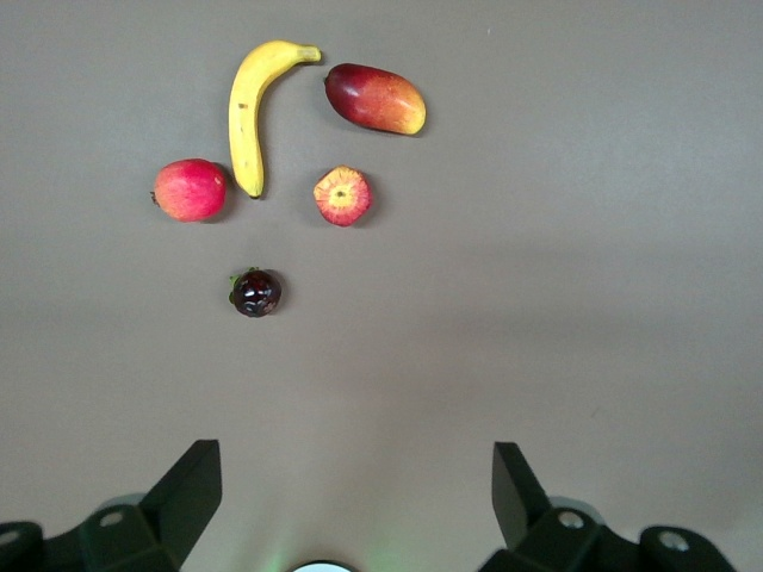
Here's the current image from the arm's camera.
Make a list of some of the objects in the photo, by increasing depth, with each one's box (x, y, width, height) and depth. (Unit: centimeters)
red mango: [324, 63, 102, 72]; 51.5 cm
red apple: [151, 158, 74, 64]; 52.3 cm
yellow banana: [229, 39, 93, 159]; 52.8 cm
red apple: [314, 164, 59, 62]; 53.0 cm

